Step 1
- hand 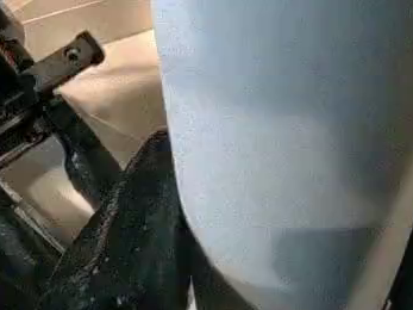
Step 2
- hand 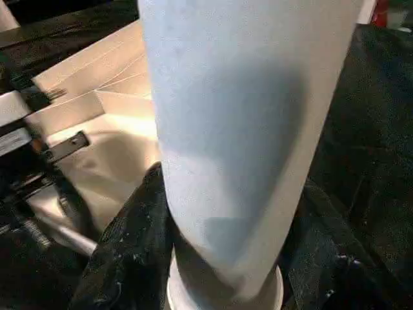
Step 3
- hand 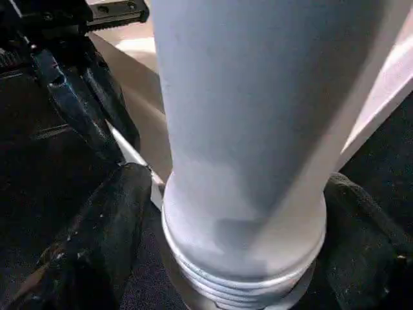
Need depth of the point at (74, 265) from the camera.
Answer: 52 millimetres
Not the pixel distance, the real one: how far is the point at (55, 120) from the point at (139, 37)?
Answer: 119 millimetres
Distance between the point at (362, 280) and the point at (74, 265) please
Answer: 71 millimetres
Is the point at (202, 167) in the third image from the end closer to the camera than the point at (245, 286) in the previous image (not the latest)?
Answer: Yes
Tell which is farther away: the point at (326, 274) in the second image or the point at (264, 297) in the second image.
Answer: The point at (264, 297) in the second image
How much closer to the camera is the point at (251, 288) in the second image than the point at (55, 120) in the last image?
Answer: 139 millimetres
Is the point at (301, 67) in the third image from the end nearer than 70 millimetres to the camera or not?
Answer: Yes
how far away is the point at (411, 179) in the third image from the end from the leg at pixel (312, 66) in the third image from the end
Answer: 25 millimetres
